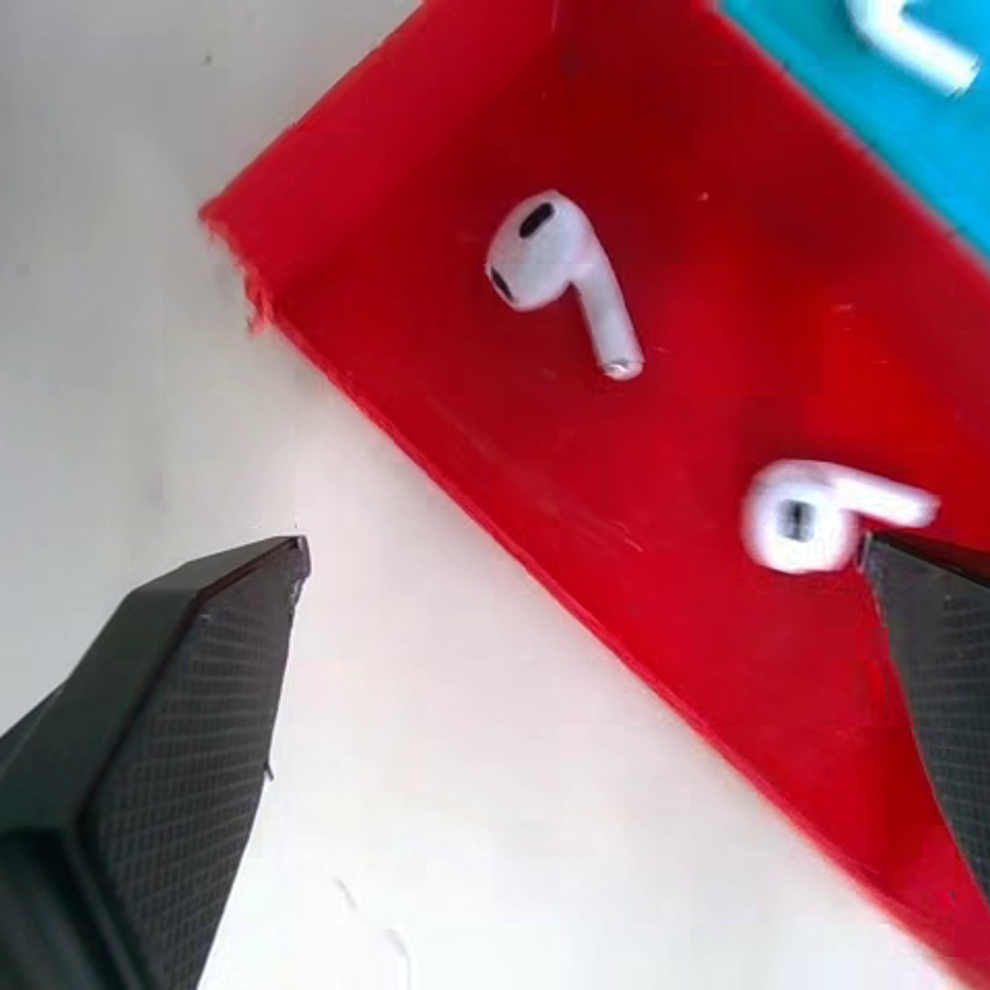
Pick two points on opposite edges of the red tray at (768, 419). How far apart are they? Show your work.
Real size ≈ 10.0 cm
Edges: (581, 616), (946, 232)
Size in the image = √((946 − 581)² + (616 − 232)²) = 530 px
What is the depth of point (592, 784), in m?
0.17
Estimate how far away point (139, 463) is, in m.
0.17
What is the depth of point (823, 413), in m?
0.18
